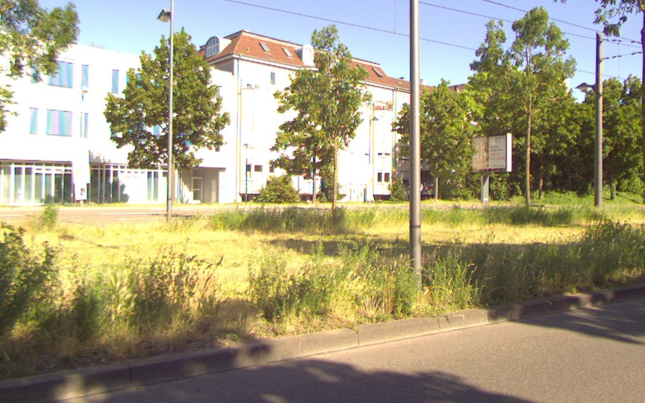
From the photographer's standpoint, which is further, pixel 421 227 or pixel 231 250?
pixel 421 227

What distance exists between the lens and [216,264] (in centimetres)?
774

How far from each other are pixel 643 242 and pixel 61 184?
36708 millimetres

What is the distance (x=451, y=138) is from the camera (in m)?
40.1

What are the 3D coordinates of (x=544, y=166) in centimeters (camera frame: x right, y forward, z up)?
(1861, 4558, 287)

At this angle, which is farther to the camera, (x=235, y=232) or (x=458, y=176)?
(x=458, y=176)

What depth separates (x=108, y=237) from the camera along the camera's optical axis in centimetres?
1178

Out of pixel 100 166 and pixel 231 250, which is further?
pixel 100 166

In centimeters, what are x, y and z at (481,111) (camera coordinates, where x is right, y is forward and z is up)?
(1723, 5830, 942)

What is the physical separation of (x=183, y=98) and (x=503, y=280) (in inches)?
1040

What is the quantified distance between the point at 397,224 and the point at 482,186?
29364 millimetres

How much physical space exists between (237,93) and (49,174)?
17.9 m

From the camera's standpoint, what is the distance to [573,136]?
44.5 m

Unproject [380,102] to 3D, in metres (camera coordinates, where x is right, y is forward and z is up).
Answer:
(6.53, 60.54, 10.86)

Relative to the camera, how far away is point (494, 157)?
42.4 metres

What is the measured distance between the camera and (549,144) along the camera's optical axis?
44593mm

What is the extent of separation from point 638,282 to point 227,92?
135 ft

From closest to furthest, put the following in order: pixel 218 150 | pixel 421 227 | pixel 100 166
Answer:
1. pixel 421 227
2. pixel 100 166
3. pixel 218 150

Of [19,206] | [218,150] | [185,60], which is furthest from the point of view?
[218,150]

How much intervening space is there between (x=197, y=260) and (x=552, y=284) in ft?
17.1

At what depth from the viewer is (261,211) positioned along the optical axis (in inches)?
608

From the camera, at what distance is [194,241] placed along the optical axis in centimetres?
1051

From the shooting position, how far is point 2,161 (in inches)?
1369
